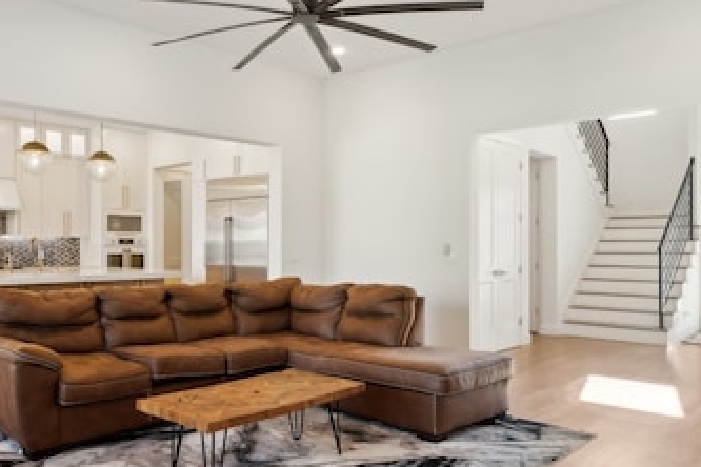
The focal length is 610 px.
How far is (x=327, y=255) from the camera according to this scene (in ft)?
24.4

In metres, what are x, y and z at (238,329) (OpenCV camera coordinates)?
(-0.96, 0.81, 5.09)

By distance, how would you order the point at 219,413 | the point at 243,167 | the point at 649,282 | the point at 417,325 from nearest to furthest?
the point at 219,413, the point at 417,325, the point at 243,167, the point at 649,282

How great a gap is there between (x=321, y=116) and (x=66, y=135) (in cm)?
373

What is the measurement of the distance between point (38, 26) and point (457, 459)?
4.43m

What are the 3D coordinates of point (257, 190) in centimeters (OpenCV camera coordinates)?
(-117, -53, 751)

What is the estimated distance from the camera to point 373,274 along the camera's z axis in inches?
277

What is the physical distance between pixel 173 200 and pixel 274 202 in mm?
2915

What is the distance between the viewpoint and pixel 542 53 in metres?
5.94

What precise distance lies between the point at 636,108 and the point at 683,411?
2411mm

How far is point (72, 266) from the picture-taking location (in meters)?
8.48

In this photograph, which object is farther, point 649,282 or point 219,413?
point 649,282

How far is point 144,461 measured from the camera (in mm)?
3248

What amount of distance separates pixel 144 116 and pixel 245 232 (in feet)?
8.21

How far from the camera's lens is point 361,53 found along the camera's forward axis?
6526 mm

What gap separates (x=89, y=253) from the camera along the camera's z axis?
27.9 feet

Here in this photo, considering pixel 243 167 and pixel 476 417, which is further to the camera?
pixel 243 167

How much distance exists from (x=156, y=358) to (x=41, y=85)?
249cm

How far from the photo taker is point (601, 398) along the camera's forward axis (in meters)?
5.10

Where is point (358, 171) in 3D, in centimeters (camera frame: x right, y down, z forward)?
(6, -71, 720)

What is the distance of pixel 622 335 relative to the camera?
824 cm

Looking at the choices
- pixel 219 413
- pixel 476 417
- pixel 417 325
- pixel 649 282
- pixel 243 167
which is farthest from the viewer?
pixel 649 282

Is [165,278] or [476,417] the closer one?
[476,417]
